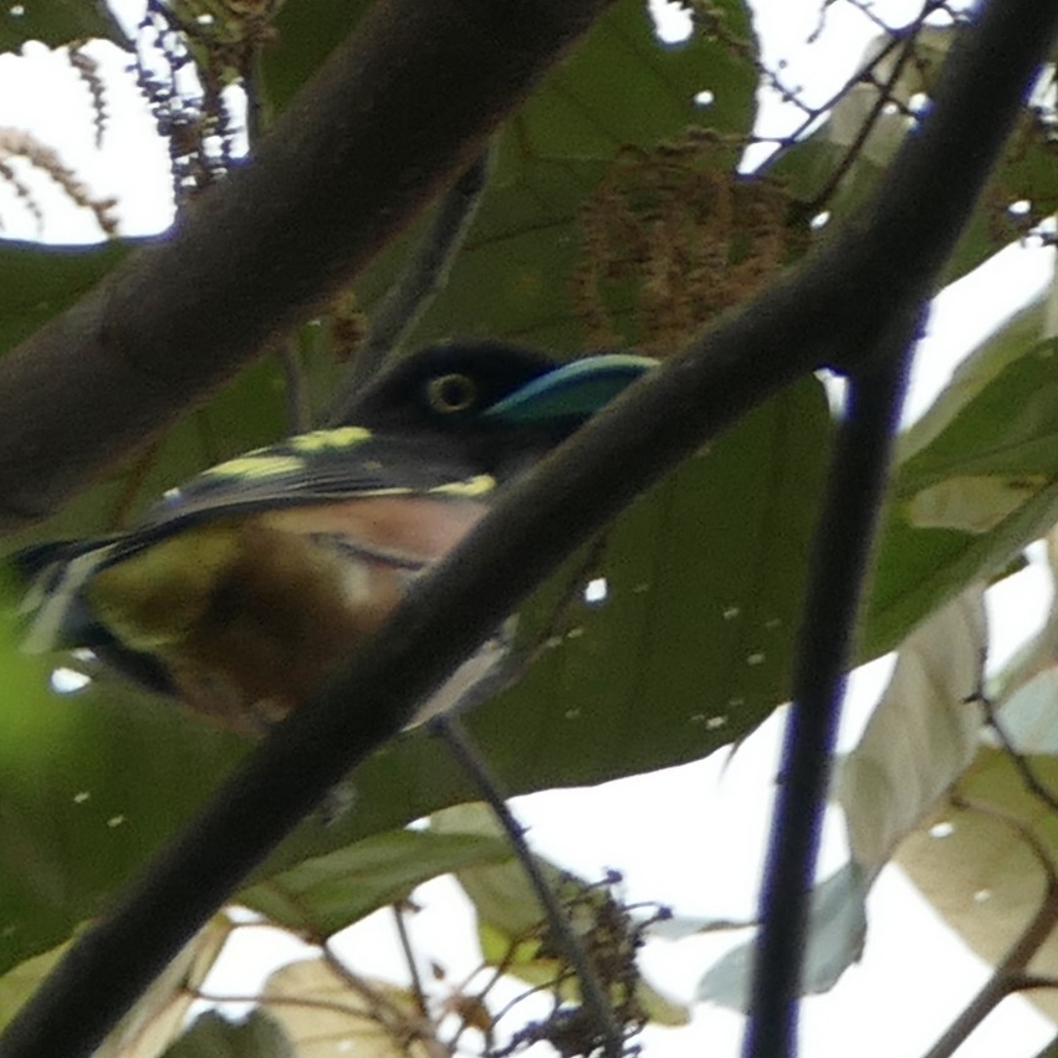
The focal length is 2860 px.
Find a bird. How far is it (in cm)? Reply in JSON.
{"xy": [313, 535], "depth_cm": 67.5}
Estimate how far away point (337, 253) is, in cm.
62.2
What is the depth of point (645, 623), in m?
0.756
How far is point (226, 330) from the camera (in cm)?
63.5
